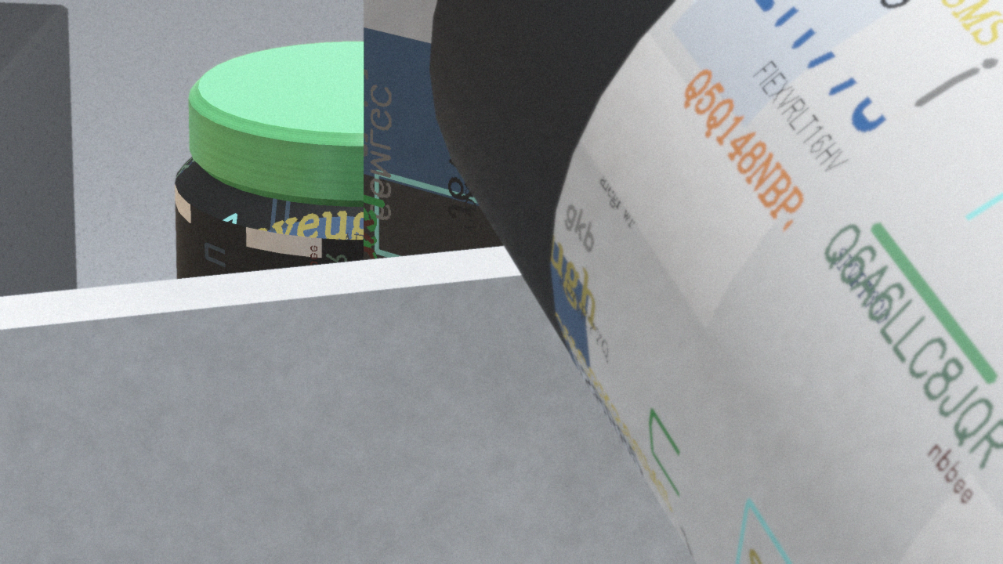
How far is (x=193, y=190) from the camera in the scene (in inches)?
23.69

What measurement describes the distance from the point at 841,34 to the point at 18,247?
1859 millimetres

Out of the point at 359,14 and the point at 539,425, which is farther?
the point at 359,14

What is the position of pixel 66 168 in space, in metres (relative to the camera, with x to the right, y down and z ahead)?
(-0.329, -0.086, 2.271)

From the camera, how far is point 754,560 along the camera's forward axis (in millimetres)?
298

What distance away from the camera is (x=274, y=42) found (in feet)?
14.103

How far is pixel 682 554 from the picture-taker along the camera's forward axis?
477mm

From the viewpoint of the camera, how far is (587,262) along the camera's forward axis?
12.89 inches

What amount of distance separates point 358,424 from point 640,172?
14.1 centimetres

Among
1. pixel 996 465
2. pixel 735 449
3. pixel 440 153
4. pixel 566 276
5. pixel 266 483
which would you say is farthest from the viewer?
pixel 440 153

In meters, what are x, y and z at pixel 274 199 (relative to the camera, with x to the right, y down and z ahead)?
(-0.044, -0.016, 0.587)

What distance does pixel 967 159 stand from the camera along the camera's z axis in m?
0.288

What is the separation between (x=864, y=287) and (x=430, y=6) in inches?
10.11

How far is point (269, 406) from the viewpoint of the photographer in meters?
0.444

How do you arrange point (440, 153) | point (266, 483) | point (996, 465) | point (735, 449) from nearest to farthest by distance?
1. point (996, 465)
2. point (735, 449)
3. point (266, 483)
4. point (440, 153)

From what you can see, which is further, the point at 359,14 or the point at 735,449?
the point at 359,14

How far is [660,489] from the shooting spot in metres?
0.324

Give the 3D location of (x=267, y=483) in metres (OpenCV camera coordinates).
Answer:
(-0.035, 0.030, 0.448)

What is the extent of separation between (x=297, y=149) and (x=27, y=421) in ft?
0.517

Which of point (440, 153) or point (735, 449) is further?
point (440, 153)

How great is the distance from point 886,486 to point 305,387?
0.179 m

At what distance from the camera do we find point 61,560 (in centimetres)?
44.0
